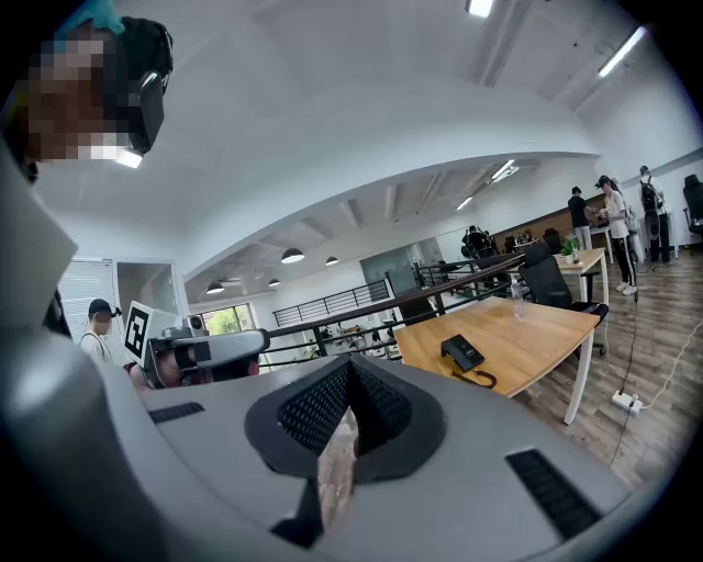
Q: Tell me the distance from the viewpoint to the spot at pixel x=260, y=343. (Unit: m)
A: Its depth is about 0.151 m.
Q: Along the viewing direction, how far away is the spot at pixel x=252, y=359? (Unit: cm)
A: That's 16.2 cm.
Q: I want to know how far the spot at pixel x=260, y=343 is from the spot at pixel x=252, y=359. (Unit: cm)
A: I get 3.6 cm.
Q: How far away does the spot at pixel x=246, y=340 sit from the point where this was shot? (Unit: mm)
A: The camera is 143 mm from the spot at pixel x=246, y=340.
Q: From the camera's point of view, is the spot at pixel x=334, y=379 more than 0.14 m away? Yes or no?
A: no
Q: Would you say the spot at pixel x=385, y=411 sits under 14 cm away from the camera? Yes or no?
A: yes
